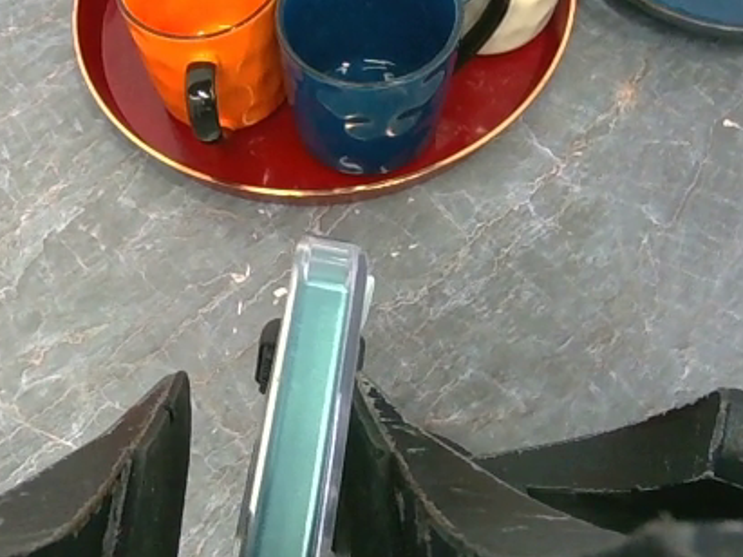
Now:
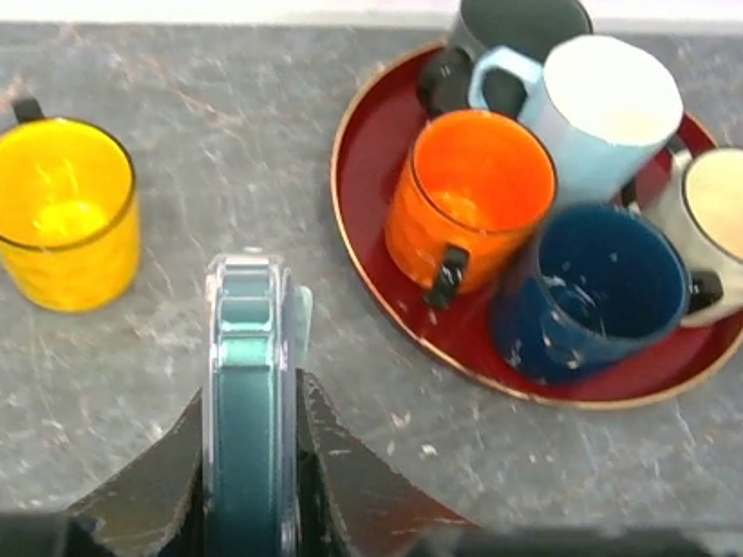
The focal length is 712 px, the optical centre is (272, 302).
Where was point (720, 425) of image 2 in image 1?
[585, 135]
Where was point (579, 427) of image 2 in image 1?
[433, 201]
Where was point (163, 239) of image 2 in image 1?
out of view
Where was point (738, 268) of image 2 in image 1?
out of view
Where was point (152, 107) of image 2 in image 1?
out of view
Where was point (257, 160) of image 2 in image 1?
[12, 84]
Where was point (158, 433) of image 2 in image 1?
out of view
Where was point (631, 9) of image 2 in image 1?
out of view
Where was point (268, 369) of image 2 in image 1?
moved
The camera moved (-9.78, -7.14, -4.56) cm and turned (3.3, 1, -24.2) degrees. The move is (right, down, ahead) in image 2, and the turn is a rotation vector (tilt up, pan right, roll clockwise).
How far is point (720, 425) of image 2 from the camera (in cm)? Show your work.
Match in image 1: (585, 135)
Lens distortion: small
Without the rotation = (585, 135) rotated by (-3.3, -1, 24.2) degrees = (600, 315)
Disparity in x = 600 - 720 = -120 px
Pixels from centre = 600 - 272 = 328 px
Depth = (focal length * move right - pixels from centre * move ahead) / disparity = (712 * (-9.78) - 328 * (-4.56)) / (-120) = (-6963.36 - (-1495.68)) / (-120) = -5467.68 / (-120) = 45.6 cm
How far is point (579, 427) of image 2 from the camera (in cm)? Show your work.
Match in image 1: (433, 201)
Lens distortion: small
Without the rotation = (433, 201) rotated by (-3.3, -1, 24.2) degrees = (438, 313)
Disparity in x = 438 - 579 = -141 px
Pixels from centre = 438 - 272 = 166 px
Depth = (focal length * move right - pixels from centre * move ahead) / disparity = (712 * (-9.78) - 166 * (-4.56)) / (-141) = (-6963.36 - (-756.96)) / (-141) = -6206.4 / (-141) = 44.0 cm
